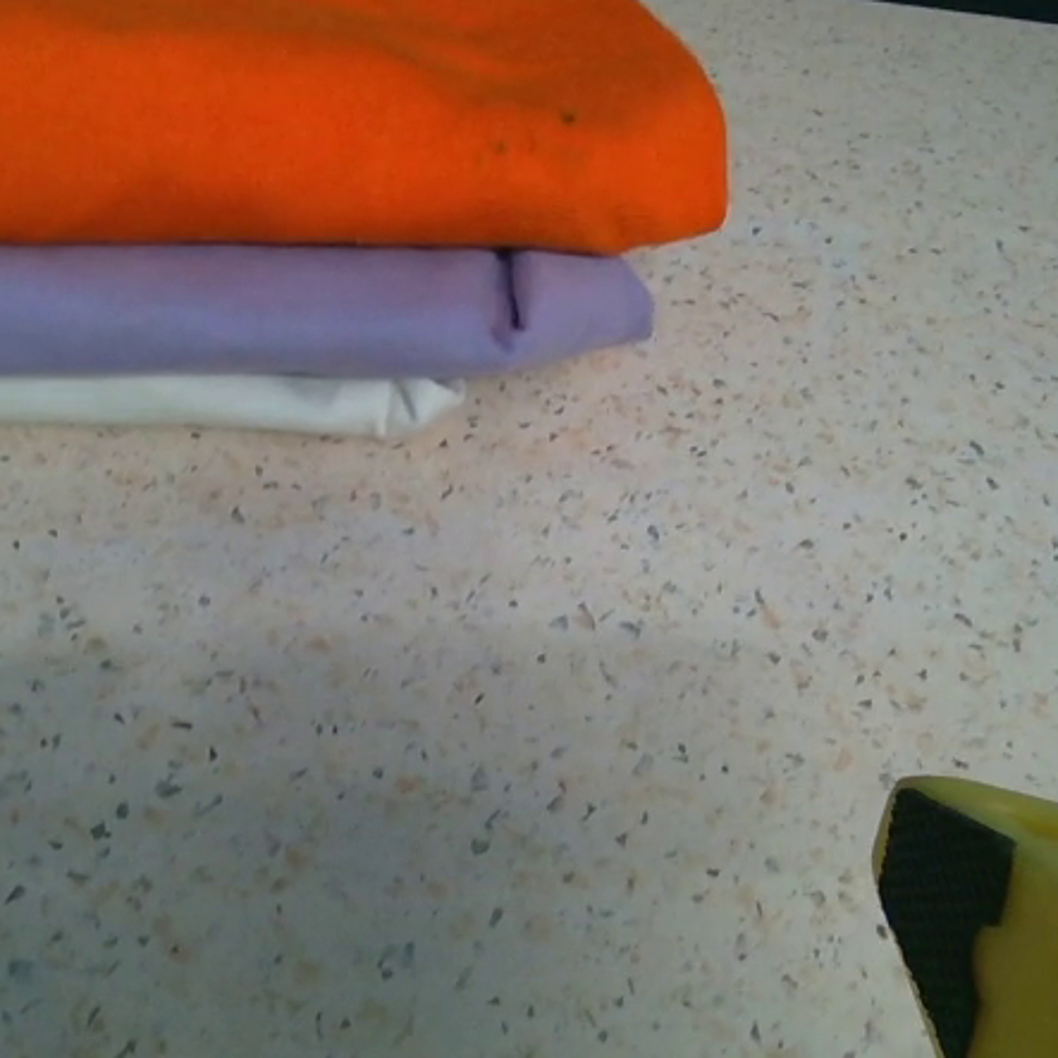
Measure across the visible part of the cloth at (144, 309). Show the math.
True size ≈ 2.5 cm
Edge pixels: (144, 247), (144, 373)
Apparent size = 373 − 247 = 126 px
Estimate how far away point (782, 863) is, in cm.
16.2
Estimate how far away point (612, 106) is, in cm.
19.8
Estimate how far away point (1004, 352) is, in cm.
26.3
